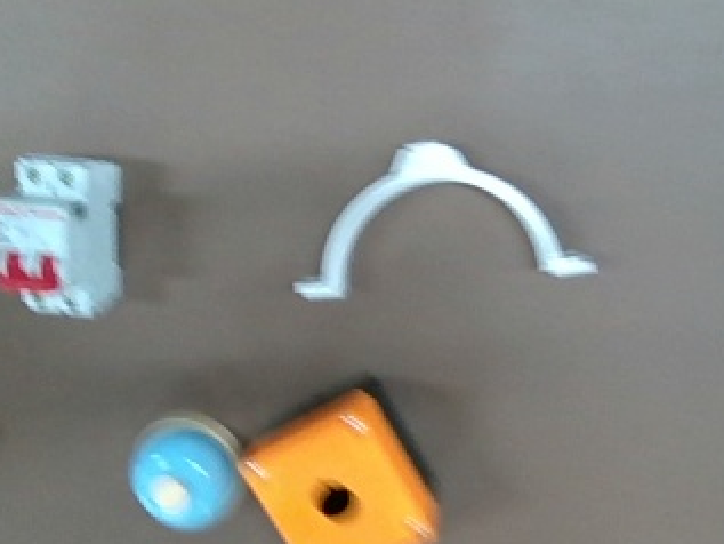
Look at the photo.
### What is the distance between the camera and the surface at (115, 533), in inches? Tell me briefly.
The surface at (115, 533) is at a depth of 21.5in.

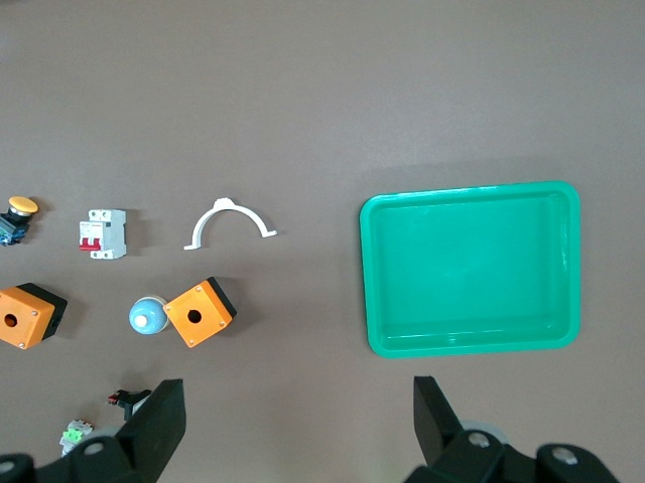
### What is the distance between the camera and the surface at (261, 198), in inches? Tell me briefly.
The surface at (261, 198) is at a depth of 24.9in.

